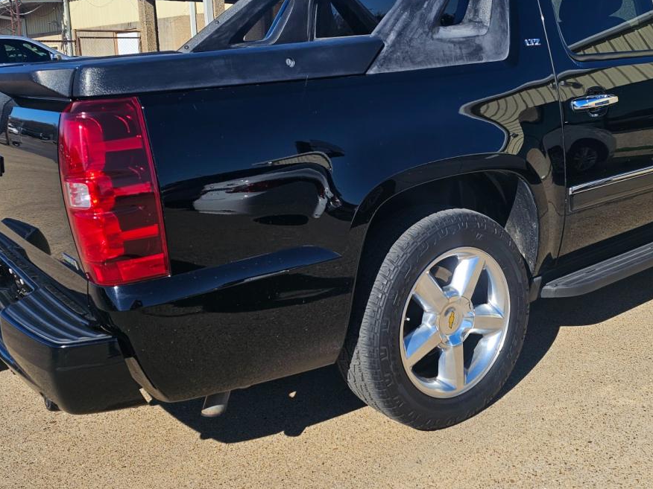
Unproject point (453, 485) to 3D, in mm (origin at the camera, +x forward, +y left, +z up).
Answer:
(2516, -421, -792)

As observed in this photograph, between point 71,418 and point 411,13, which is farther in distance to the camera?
point 71,418

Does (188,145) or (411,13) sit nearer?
(188,145)

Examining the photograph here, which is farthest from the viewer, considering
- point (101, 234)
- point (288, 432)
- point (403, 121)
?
point (288, 432)

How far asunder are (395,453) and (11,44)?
13004 millimetres

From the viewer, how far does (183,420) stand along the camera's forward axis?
3134 millimetres

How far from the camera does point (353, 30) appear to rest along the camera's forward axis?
3.87 metres

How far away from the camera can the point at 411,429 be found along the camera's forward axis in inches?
114

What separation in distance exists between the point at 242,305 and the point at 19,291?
3.68ft

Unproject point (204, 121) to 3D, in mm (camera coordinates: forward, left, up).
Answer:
(2143, 342, 349)

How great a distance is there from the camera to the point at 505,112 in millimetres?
2740

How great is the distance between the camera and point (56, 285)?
8.36 feet

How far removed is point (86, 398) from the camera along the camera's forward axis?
2258 millimetres

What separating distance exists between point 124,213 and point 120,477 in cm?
112

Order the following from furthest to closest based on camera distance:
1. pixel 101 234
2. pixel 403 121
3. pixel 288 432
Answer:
pixel 288 432 > pixel 403 121 > pixel 101 234

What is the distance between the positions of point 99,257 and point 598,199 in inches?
79.7

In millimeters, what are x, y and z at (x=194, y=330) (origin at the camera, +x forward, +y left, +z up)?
(2211, 371, -243)

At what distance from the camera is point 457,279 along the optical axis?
9.07 feet

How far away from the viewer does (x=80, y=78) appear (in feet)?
6.72

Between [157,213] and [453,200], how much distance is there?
1340mm

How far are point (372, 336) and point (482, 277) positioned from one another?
1.98ft

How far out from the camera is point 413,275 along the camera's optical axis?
8.46 feet

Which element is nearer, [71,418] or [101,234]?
[101,234]
